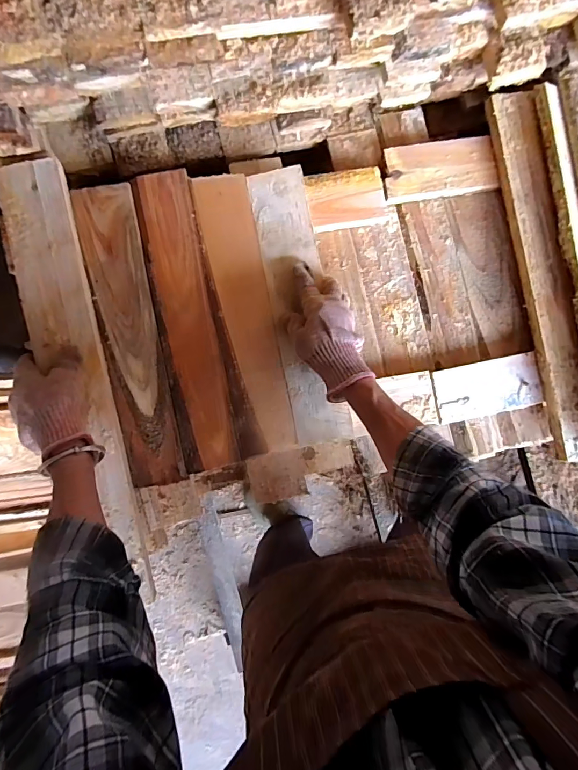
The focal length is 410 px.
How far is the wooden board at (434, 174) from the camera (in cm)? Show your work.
Edges: (384, 181), (495, 165)
Actual span ≈ 15.8 cm
Apparent span = sqrt((495 - 384)^2 + (181 - 165)^2) = 112 px
Depth = focal length * actual span / apparent span = 410 * 15.8 / 112 = 57.8 cm
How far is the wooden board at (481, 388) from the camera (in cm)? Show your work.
Edges: (436, 399), (539, 377)
Actual span ≈ 14.7 cm
Apparent span = sqrt((539 - 436)^2 + (399 - 377)^2) = 105 px
Depth = focal length * actual span / apparent span = 410 * 14.7 / 105 = 57.4 cm
